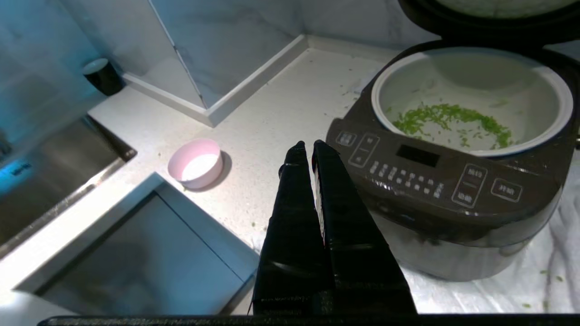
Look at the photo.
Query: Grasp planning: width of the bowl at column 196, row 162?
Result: approximately 11.5 cm
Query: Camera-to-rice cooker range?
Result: approximately 47.2 cm
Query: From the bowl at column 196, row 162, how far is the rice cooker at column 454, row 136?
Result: approximately 52.1 cm
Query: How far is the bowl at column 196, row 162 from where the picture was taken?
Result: approximately 66.6 cm
